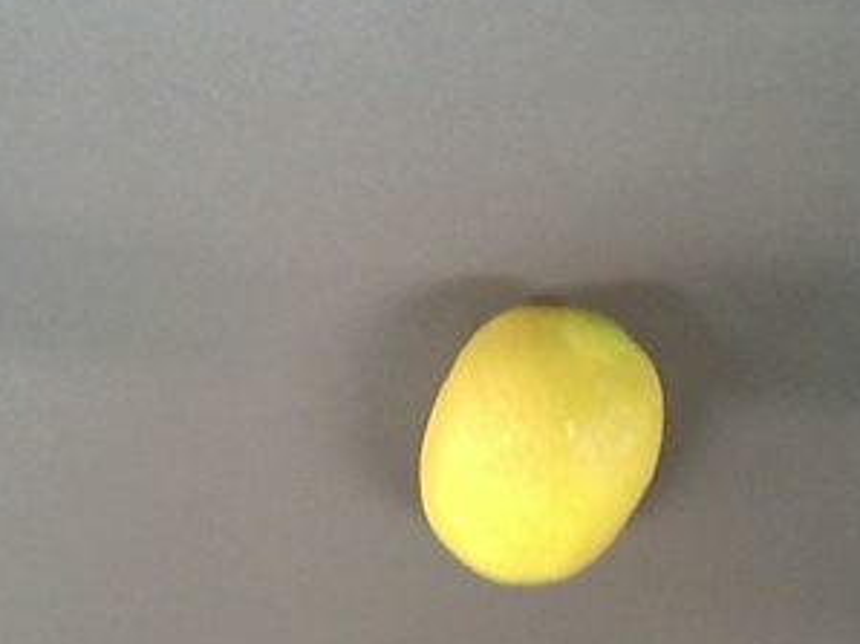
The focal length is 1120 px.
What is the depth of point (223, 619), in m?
0.398
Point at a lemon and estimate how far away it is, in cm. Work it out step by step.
Position in the image: (541, 440)
Edge pixels: (472, 571), (610, 318)
Span in the image = sqrt((610 - 472)^2 + (571 - 318)^2) = 288 px
Actual span: about 7.9 cm
Depth = focal length * actual span / span in the image = 1120 * 7.9 / 288 = 30.7 cm
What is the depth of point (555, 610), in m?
0.377
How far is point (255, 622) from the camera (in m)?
0.397
